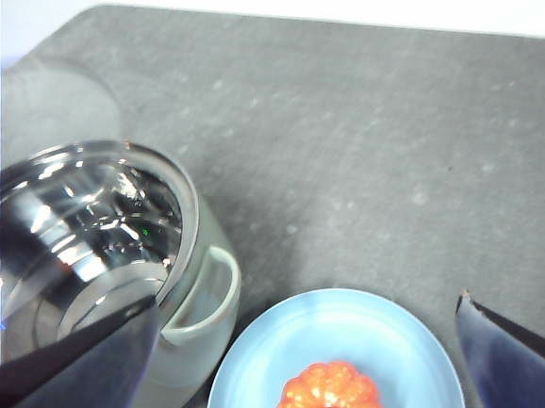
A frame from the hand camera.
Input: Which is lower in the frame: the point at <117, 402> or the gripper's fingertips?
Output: the point at <117, 402>
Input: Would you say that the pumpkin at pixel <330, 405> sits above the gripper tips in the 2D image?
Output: no
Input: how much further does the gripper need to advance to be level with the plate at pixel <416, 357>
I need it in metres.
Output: 0.180 m
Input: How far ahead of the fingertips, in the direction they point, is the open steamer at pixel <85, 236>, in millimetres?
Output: 280 mm
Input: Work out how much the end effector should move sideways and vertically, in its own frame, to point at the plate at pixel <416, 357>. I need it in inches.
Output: 3.6 in to the right / 6.4 in down
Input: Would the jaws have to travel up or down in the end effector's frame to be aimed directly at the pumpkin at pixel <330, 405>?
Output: down
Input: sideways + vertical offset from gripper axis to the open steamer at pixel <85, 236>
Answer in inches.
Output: 8.8 in to the left / 3.7 in down
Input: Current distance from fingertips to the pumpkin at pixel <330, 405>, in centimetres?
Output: 19.5 cm
